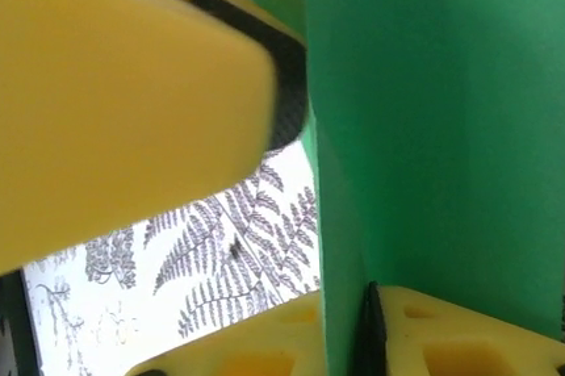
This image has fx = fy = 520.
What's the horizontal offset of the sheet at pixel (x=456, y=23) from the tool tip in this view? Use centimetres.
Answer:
right by 1.7 centimetres
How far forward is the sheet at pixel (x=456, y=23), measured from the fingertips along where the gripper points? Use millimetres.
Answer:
roughly 22 millimetres
